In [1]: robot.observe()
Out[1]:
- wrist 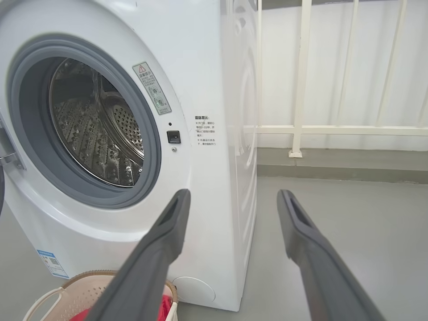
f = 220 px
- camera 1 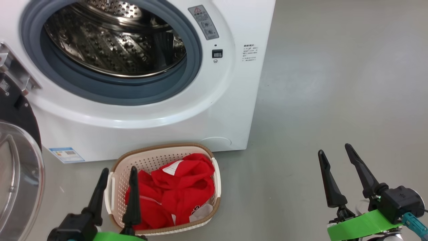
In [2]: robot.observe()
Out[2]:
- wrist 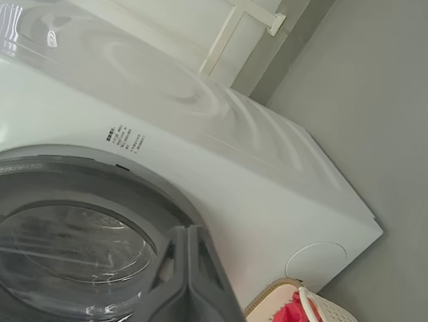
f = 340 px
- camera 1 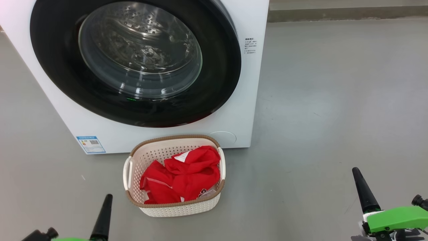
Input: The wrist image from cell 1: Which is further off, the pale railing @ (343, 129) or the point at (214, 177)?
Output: The pale railing @ (343, 129).
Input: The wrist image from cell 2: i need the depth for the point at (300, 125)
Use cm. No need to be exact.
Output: 107 centimetres from the camera.
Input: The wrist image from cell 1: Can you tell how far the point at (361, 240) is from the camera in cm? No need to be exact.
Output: It's roughly 72 centimetres from the lens.
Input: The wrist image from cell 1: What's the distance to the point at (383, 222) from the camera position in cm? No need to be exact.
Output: The depth is 78 centimetres.
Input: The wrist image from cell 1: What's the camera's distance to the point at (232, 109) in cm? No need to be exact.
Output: Estimated at 37 centimetres.
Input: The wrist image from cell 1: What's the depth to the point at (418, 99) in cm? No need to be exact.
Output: Approximately 106 centimetres.
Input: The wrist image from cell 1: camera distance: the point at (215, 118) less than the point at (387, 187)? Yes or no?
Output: yes
